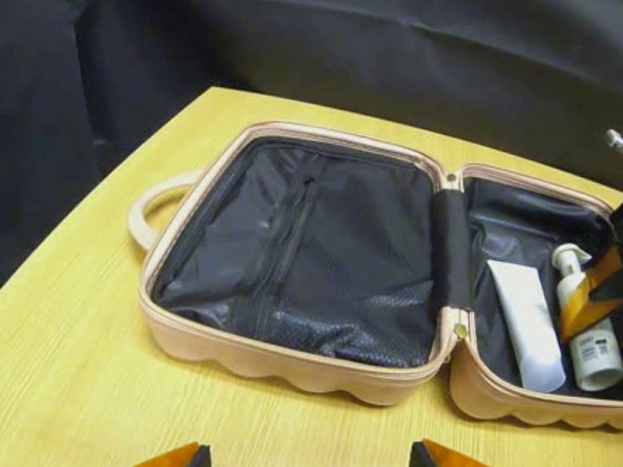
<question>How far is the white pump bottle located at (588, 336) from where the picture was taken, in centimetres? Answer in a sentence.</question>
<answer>The estimated depth of the white pump bottle located at (588, 336) from the camera is 29.9cm.</answer>
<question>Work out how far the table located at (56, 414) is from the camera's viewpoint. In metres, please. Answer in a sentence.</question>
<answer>The table located at (56, 414) sits 0.236m from the camera.</answer>
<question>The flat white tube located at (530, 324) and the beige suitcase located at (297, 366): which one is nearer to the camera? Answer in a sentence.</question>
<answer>Of the flat white tube located at (530, 324) and the beige suitcase located at (297, 366), the shallower in depth is the beige suitcase.</answer>
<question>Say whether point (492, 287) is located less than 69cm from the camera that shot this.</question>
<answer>yes</answer>
